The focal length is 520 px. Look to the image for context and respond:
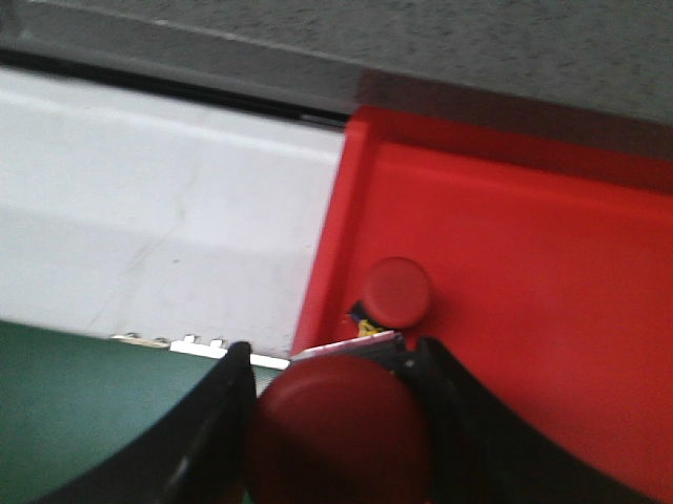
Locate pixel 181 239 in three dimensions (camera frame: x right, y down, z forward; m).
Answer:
(-0.105, 0.000, 0.359)

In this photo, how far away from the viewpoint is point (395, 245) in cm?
35.8

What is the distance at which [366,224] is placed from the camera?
361mm

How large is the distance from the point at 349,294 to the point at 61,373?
6.72 inches

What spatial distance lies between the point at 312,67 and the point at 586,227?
8.63 inches

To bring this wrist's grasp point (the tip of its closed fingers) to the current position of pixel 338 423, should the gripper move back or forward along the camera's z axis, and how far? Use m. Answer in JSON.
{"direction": "back", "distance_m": 0.030}

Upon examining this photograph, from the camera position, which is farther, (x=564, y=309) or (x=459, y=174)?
(x=459, y=174)

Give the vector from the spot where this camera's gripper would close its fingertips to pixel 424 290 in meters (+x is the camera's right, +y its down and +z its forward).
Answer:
(0.045, -0.005, 0.155)

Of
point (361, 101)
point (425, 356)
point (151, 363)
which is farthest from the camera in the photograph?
point (361, 101)

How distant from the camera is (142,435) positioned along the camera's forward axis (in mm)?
75

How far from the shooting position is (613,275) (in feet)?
1.17

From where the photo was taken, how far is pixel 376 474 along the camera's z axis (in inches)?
3.23

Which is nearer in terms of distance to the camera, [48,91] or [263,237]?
[263,237]

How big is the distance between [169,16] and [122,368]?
196 millimetres

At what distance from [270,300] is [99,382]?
117 millimetres

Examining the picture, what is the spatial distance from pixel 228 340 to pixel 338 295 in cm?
7.7

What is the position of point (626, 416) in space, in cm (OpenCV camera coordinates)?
(18.4, 11.1, 32.8)

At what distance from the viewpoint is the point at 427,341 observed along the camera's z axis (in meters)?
0.11

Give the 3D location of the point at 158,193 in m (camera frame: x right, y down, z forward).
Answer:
(-0.124, -0.033, 0.369)

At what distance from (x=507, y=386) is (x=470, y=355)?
2.9 centimetres

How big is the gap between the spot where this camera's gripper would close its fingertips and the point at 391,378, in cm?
2.4

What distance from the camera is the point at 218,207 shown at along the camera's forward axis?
0.37m

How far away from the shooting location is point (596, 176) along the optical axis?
36.6 cm

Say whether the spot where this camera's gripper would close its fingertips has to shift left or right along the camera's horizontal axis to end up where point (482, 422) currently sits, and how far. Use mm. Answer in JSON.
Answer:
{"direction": "right", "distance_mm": 19}

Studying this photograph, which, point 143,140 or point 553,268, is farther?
point 143,140

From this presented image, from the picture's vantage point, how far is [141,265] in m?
0.35

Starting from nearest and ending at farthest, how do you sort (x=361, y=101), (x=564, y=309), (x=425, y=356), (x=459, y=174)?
(x=425, y=356) → (x=361, y=101) → (x=564, y=309) → (x=459, y=174)
